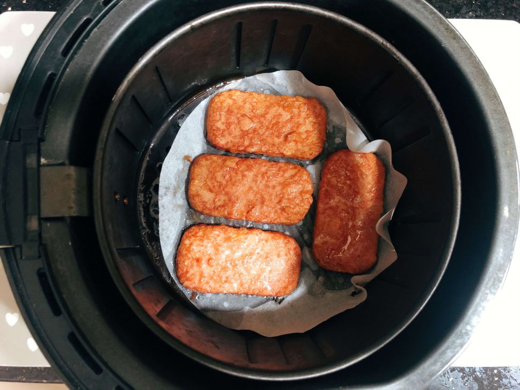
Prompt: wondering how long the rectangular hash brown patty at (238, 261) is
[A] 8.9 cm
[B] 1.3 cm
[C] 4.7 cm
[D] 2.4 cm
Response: [A]

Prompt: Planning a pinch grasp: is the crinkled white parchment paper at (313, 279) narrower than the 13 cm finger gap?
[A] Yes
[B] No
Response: [B]

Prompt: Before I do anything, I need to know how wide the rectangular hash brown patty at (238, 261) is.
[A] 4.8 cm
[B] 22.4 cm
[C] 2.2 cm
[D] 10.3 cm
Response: [A]

